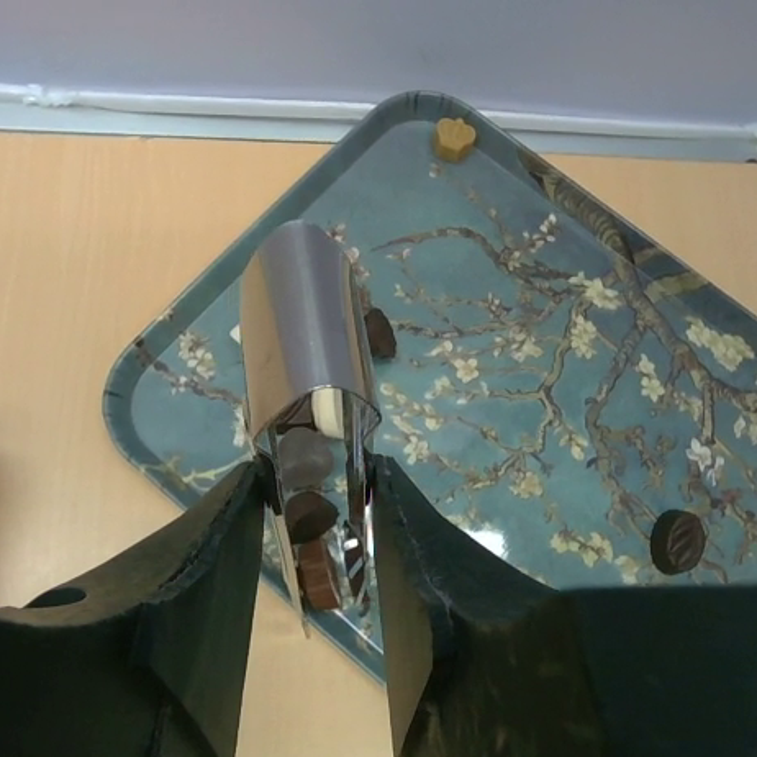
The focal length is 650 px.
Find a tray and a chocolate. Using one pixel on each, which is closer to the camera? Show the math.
Tray: at (579, 390), depth ≈ 38.1 cm
Chocolate: at (677, 534), depth ≈ 34.6 cm
Compare the depths: 34.6 < 38.1
Closer: chocolate
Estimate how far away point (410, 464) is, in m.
0.36
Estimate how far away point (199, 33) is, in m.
0.39
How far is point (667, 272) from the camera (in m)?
0.40
